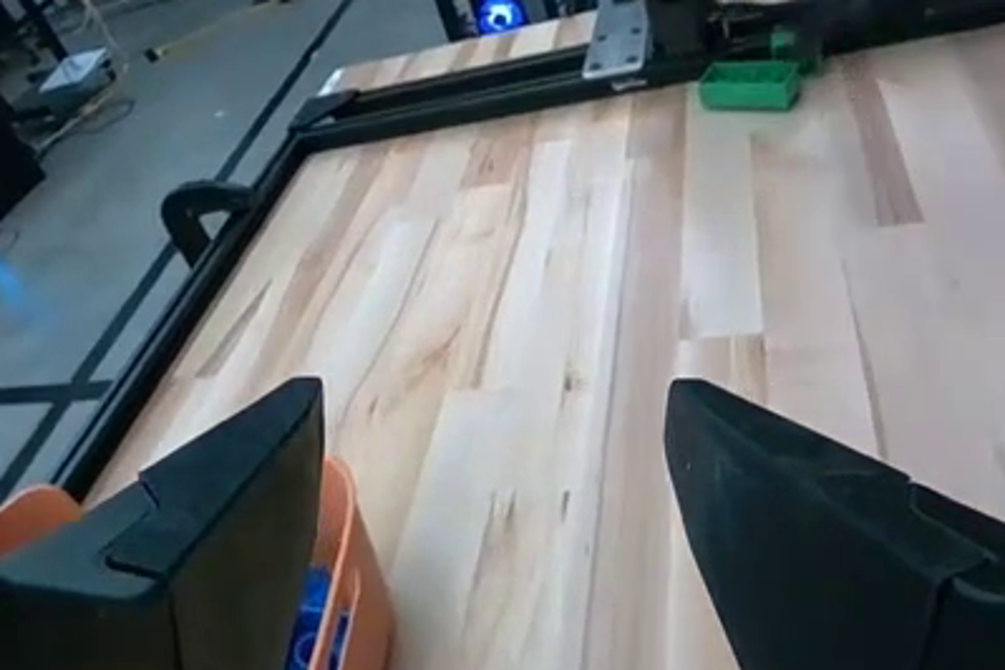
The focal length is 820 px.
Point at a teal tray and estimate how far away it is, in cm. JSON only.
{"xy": [741, 84], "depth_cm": 60.0}
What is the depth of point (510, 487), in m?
0.413
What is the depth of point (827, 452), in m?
0.081
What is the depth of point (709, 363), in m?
0.430
